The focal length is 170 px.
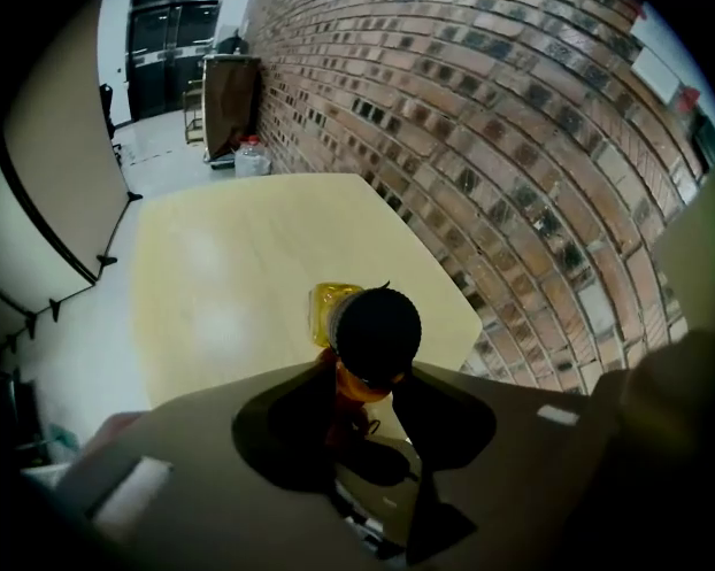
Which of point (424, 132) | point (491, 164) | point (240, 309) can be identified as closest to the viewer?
point (240, 309)

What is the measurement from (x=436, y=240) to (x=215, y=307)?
485 mm

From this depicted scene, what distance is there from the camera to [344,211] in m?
0.40

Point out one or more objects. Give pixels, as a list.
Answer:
- black cap (379, 328)
- yellow bottle (327, 313)

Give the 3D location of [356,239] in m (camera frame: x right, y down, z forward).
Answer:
(-0.001, -0.099, 0.365)

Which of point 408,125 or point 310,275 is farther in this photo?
point 408,125

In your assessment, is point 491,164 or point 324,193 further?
point 324,193

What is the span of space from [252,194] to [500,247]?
1.817ft

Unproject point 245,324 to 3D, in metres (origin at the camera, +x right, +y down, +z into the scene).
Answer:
(-0.151, 0.053, 0.208)

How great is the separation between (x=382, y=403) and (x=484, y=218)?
1.336ft

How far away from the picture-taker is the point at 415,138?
13.50 inches

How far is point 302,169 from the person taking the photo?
31.37 inches

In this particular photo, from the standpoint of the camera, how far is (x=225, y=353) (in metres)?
0.18

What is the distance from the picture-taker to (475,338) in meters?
0.35

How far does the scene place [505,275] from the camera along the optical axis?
1.038 feet

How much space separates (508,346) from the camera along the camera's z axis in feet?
1.16

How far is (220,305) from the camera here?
20.5cm

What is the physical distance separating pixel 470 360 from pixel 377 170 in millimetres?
661
